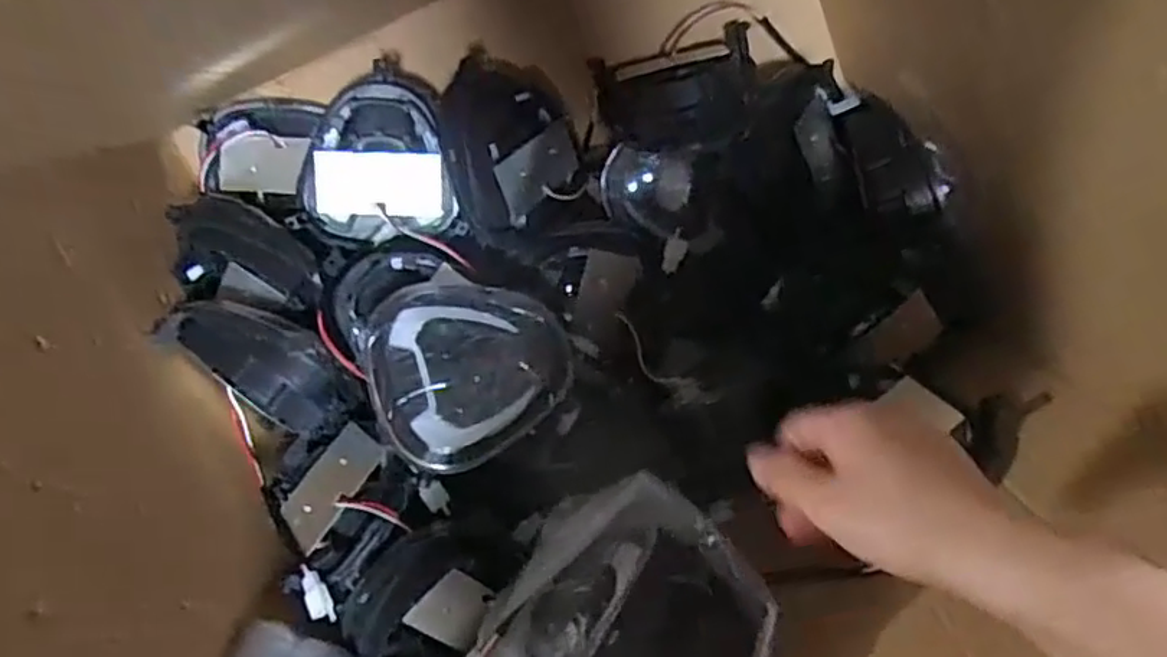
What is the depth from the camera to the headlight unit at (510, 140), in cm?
70.4
